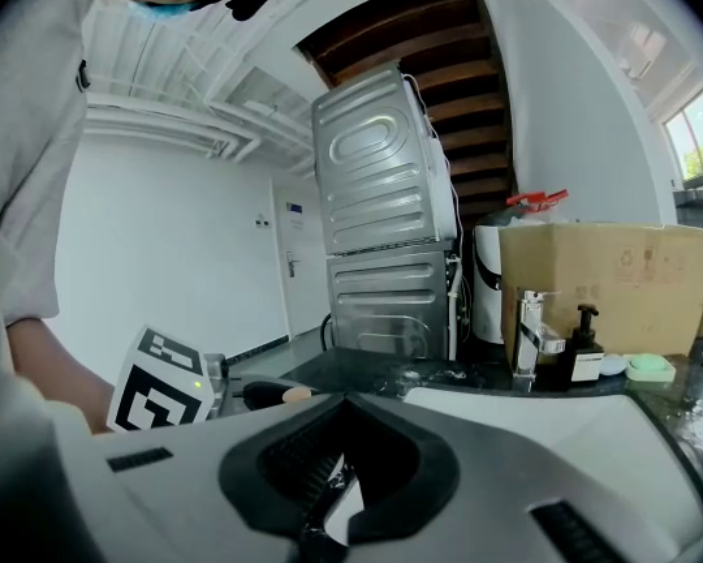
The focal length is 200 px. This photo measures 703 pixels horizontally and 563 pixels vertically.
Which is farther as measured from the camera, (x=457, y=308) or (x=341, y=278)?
(x=341, y=278)

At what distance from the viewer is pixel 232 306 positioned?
6.161 feet

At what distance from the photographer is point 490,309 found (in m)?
1.09

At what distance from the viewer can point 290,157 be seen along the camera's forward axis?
2386 mm

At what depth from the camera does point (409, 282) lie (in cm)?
70.4

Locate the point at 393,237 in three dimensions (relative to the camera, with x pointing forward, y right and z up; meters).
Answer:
(0.714, 0.156, 0.161)

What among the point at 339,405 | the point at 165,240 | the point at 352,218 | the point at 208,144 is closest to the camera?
the point at 339,405

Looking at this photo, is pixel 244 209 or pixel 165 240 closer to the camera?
pixel 165 240

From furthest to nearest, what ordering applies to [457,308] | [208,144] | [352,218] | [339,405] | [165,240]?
[208,144]
[165,240]
[352,218]
[457,308]
[339,405]

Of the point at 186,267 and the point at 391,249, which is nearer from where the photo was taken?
the point at 391,249

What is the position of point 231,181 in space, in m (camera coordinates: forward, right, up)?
(1.882, -1.334, 1.138)

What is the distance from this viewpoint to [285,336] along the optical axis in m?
2.43

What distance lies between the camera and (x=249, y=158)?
2053 millimetres

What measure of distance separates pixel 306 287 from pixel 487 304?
7.400 ft

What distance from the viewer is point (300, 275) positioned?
269.7 centimetres

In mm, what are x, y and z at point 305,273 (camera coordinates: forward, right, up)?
(2773, -661, 124)

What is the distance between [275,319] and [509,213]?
247.5 centimetres

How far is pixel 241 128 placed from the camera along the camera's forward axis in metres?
1.47

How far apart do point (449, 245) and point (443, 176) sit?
285mm

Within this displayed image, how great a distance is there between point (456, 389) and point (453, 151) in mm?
1918

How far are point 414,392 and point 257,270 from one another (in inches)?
87.15

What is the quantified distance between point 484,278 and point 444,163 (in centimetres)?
77.1

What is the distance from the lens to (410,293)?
2.317 ft
